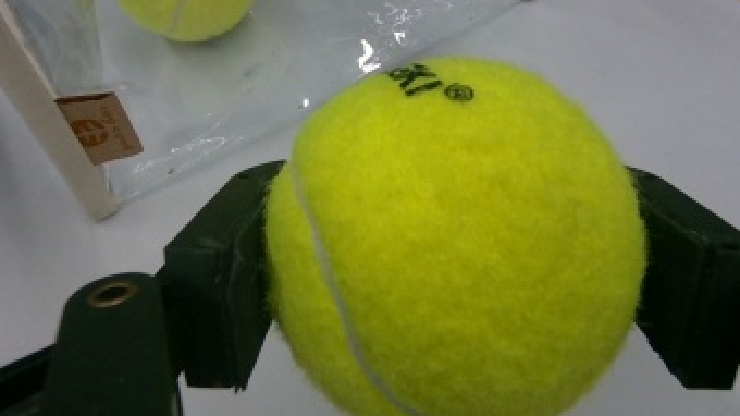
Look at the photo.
**Before I do anything, I need to know how wide the small tan label is.**
1.9 cm.

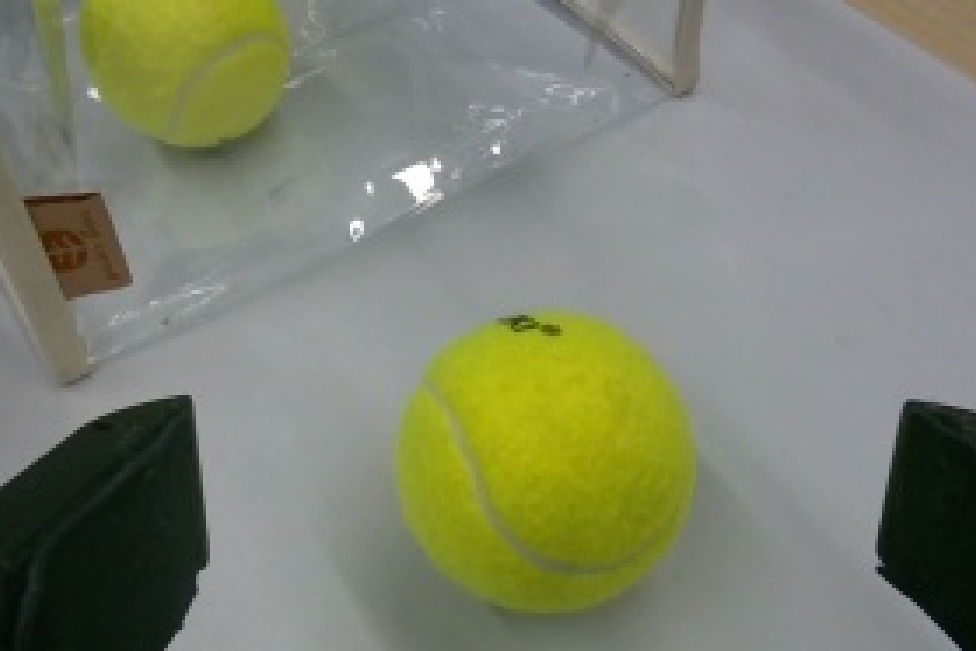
**Before I do anything, I need to know how wide the ball is.**
6.2 cm.

